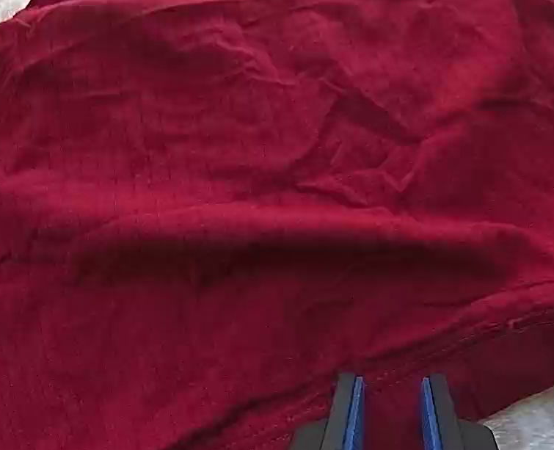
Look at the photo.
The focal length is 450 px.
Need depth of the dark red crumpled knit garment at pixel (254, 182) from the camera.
About 7.3 inches from the camera.
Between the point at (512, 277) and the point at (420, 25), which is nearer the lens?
The point at (512, 277) is in front.
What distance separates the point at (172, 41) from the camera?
Estimated at 8.1 inches.
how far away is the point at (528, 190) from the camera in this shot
Around 6.9 inches.
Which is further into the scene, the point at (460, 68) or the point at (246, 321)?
The point at (460, 68), I'd say.
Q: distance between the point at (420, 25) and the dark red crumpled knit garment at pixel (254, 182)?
Roughly 4.7 inches in a straight line.
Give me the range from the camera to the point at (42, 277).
Estimated at 7.2 inches.
